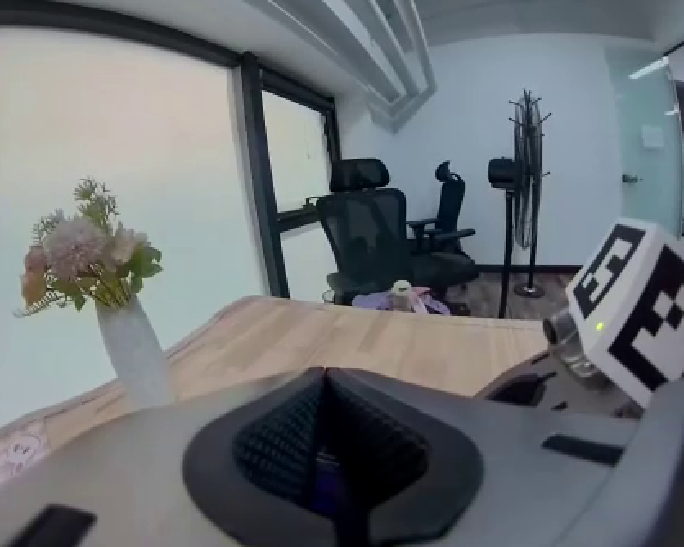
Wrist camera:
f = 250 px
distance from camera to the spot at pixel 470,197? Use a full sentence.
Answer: The distance between the lens and the spot at pixel 470,197 is 244 cm.
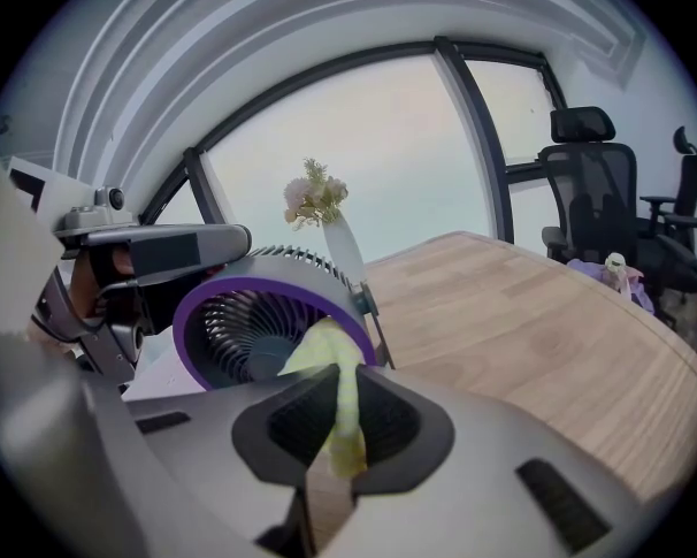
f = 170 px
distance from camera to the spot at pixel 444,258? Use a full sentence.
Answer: The distance between the lens and the spot at pixel 444,258 is 42 cm.
